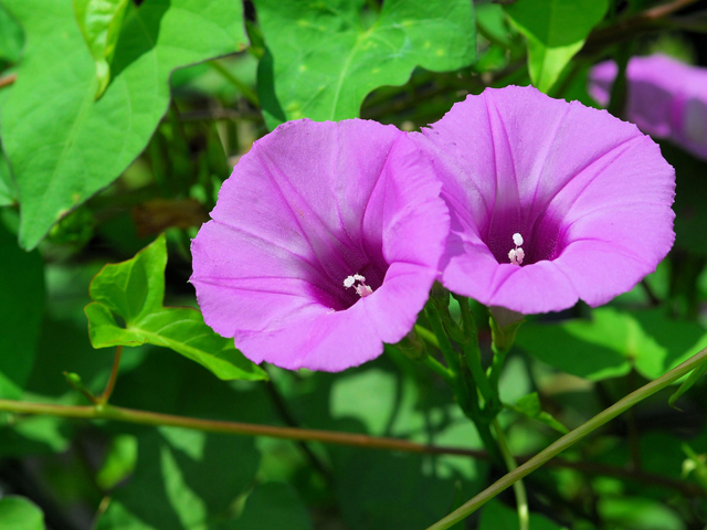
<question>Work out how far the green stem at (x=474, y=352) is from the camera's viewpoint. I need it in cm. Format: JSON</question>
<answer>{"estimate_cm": 15.3}</answer>
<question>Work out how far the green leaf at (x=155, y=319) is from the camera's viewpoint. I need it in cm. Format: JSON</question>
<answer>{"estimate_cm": 16.3}</answer>
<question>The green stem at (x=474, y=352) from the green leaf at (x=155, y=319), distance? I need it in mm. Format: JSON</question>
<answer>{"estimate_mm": 52}</answer>
